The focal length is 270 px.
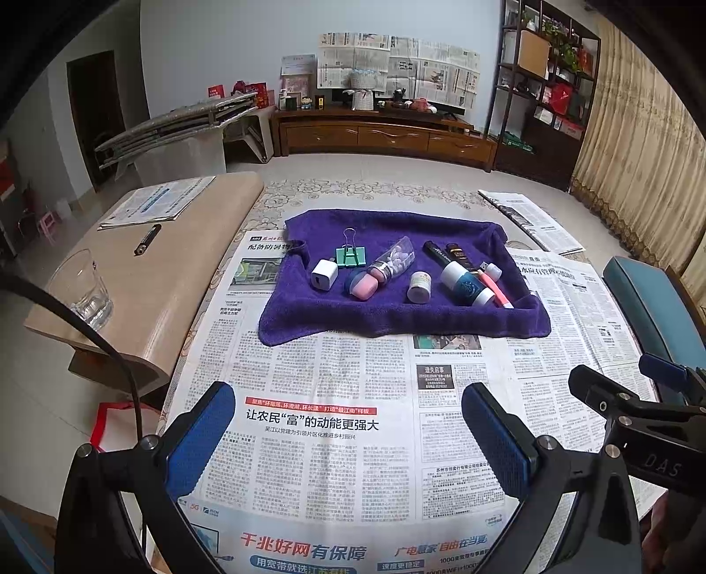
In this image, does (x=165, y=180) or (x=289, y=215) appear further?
(x=165, y=180)

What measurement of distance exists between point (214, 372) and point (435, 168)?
6.801ft

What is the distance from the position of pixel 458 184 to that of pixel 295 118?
4.360ft

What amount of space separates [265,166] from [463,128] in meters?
1.59

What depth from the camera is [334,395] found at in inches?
10.44

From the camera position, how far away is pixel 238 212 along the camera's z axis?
457 millimetres

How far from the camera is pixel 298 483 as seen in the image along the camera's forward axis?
0.21 metres

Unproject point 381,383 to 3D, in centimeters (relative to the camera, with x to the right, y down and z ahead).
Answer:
(3.5, 7.9, 27.6)

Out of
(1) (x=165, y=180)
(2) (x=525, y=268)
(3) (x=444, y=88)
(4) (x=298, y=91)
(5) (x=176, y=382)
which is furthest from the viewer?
(4) (x=298, y=91)

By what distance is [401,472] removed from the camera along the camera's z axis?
0.703 ft

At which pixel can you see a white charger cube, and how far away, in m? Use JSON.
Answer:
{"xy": [324, 274], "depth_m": 0.337}

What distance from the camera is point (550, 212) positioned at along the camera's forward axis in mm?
1570

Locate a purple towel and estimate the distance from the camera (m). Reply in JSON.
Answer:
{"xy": [397, 322], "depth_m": 0.305}

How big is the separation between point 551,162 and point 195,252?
9.627 ft

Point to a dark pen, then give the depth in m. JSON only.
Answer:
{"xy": [148, 239], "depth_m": 0.357}

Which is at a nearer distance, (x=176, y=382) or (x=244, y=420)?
(x=244, y=420)

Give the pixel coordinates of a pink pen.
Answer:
(496,286)

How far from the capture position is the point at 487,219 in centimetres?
51.7

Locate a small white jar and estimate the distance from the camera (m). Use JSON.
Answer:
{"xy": [418, 286], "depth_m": 0.325}

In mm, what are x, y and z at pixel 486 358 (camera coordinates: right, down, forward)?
(166, 62, 294)

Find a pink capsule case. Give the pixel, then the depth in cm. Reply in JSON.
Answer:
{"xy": [362, 285], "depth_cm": 33.9}

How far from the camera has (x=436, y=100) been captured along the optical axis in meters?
1.61

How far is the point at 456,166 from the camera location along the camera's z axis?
6.210ft
